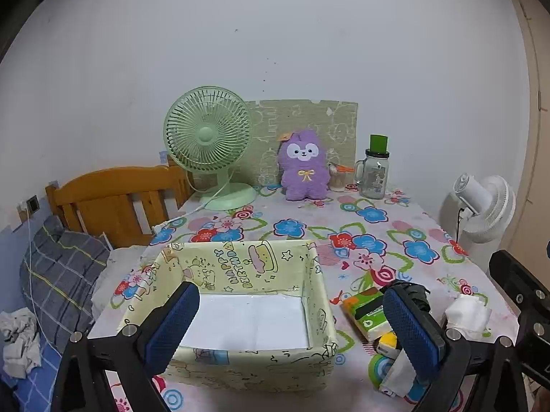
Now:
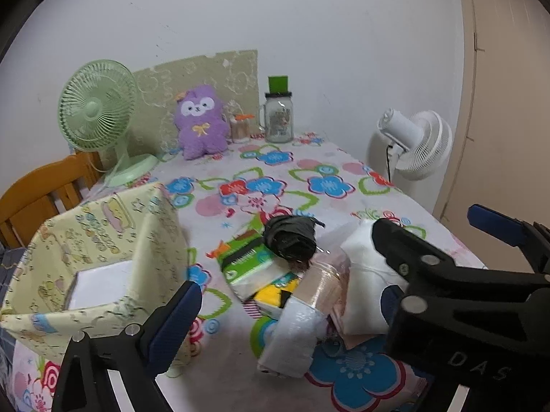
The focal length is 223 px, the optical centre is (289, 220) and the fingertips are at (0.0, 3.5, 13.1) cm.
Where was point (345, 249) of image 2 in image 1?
[447, 313]
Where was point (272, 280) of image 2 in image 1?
[391, 329]
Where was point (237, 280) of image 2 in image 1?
[373, 328]
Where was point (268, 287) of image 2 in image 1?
[388, 334]
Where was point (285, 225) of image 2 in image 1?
[414, 294]
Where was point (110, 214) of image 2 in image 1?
[255, 256]
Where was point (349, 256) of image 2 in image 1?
[449, 318]
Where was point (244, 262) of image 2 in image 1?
[376, 315]
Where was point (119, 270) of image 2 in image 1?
[244, 302]
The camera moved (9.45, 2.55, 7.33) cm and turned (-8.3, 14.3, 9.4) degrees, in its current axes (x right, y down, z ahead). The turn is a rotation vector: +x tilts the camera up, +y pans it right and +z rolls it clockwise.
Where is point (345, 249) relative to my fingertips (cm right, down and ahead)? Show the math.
Match in image 1: (447, 313)
Lens distortion: too large to triangulate
Depth by eye ≈ 16.4 cm
Right of the camera = (x − centre x) × depth / focal length = (345 − 289) × 16.4 / 223 = 4.1 cm
Down from the camera = (y − centre y) × depth / focal length = (249 − 220) × 16.4 / 223 = 2.1 cm
Offset = (right, down, depth) − fingertips = (4.1, 2.1, 16.4) − (0.0, 3.5, 13.1) = (4.1, -1.4, 3.3) cm
Would closing now pinch that exact spot? no
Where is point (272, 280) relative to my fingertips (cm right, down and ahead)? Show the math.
Match in image 1: (391, 329)
Lens distortion: too large to triangulate
Depth by eye ≈ 19.0 cm
Right of the camera ≈ -1.5 cm
Down from the camera ≈ 5.3 cm
Offset = (right, down, depth) − fingertips = (-1.5, 5.3, 19.0) − (0.0, 3.5, 13.1) = (-1.5, 1.8, 5.9) cm
Would closing now pinch that exact spot? no
